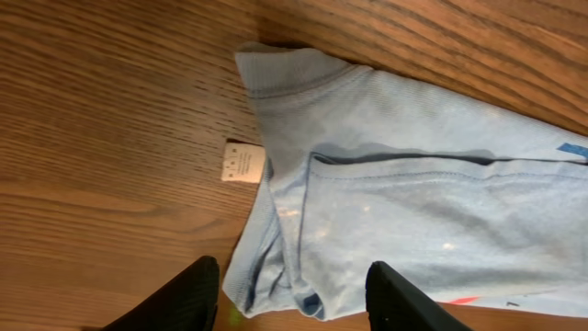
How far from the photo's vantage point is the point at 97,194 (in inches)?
7.12

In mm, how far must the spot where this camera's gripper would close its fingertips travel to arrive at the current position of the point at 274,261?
139

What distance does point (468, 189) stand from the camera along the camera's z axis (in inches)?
7.14

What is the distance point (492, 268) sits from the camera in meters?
0.214

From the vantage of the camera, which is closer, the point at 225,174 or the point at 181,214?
the point at 225,174

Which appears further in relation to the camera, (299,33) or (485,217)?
(485,217)

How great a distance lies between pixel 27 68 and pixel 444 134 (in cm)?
20.5

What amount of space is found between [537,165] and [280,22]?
166mm

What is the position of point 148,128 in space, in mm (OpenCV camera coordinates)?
(-76, -20, 153)

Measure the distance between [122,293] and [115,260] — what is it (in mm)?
50

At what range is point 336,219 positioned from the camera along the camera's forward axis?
0.197 meters

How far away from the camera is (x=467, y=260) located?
21.1 cm

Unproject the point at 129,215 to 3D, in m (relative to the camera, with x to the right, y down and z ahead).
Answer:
(-0.108, 0.032, 0.194)

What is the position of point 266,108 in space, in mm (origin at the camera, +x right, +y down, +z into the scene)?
(-14, -29, 148)

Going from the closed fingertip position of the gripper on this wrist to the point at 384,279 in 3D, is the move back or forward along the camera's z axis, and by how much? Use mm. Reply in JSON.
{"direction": "back", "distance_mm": 17}

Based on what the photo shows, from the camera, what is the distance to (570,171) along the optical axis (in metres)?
0.174

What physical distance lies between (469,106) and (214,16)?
130 mm

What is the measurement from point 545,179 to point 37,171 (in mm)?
297

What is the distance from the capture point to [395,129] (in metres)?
0.159

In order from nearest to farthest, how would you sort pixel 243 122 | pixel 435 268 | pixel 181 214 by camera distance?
pixel 243 122
pixel 181 214
pixel 435 268

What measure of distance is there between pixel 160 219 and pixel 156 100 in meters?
0.088

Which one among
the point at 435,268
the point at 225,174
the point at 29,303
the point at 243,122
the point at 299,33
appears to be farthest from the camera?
the point at 29,303

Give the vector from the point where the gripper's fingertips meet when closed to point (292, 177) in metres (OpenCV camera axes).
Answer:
(-0.001, -0.027, 0.082)

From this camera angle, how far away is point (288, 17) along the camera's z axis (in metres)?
0.123

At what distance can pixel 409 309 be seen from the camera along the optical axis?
0.063 meters

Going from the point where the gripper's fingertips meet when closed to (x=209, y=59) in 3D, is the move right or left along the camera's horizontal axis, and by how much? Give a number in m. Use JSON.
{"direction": "left", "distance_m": 0.037}

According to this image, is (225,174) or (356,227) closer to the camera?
(225,174)
